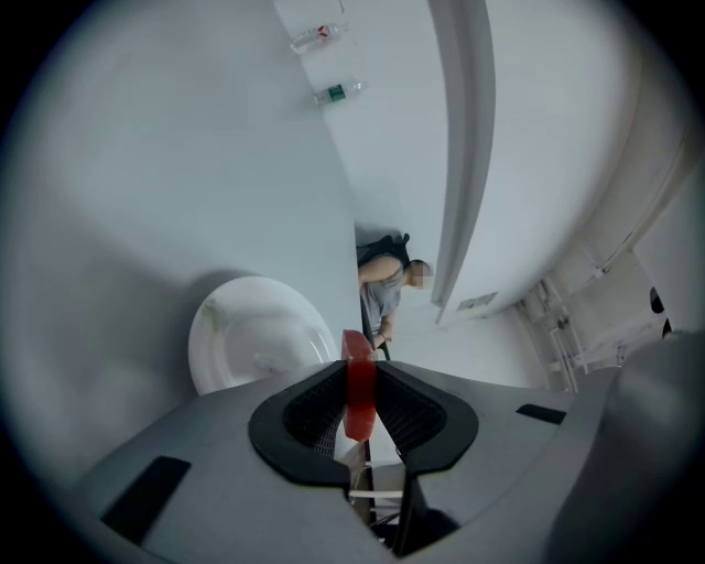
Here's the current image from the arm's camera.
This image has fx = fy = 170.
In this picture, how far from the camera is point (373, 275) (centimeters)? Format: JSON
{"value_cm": 90.9}

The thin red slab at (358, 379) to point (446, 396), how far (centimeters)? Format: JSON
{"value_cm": 5.0}

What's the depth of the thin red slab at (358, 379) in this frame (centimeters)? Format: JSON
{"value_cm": 8.9}

